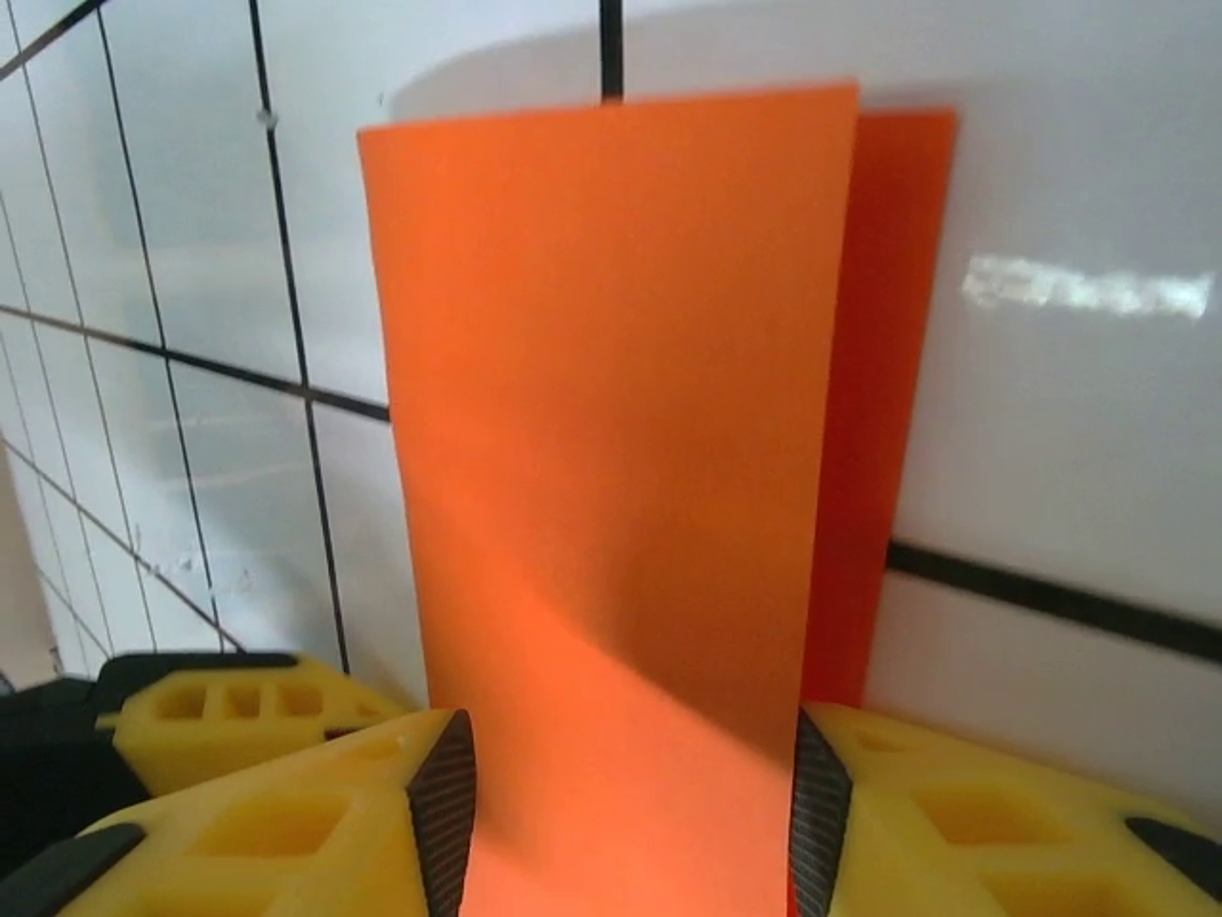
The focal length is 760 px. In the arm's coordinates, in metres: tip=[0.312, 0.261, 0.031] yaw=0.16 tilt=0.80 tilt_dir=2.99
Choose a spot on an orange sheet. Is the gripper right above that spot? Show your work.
Orange sheet: at (608, 277)
Where the gripper would land: (693, 703)
Error right in the image ≈ -0.010 m
Error up in the image ≈ 0.056 m
Image right, in the arm's axes = (cos(yaw), sin(yaw)) = (cos(0.16), sin(0.16)) = (0.987, 0.159)
Image up, in the arm's axes = (-sin(yaw), cos(yaw)) = (-0.159, 0.987)
Move = error right × image right + error up × image up = -0.010 × (0.987, 0.159) + 0.056 × (-0.159, 0.987) = (-0.019, 0.054) m
Goal = tip + move = (0.312, 0.261) + (-0.019, 0.054) = (0.293, 0.315) m
Length of the move = √((-0.019)² + 0.054²) = 0.057 m
Lined up (within 0.02 m)? 0.057 ≥ 0.02, so no
